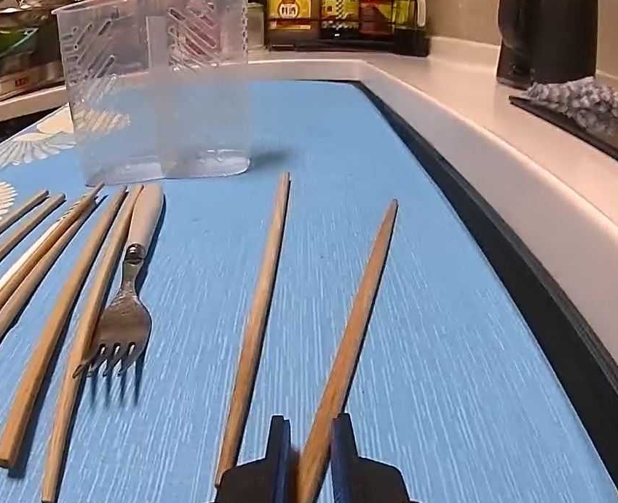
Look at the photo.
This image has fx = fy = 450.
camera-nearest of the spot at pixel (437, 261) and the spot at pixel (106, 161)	The spot at pixel (437, 261)
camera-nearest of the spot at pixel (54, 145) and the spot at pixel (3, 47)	The spot at pixel (54, 145)
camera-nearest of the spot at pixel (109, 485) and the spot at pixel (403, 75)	The spot at pixel (109, 485)
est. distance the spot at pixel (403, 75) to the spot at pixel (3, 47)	117 centimeters
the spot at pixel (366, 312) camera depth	18 centimeters
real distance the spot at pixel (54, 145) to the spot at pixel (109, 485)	50 centimeters
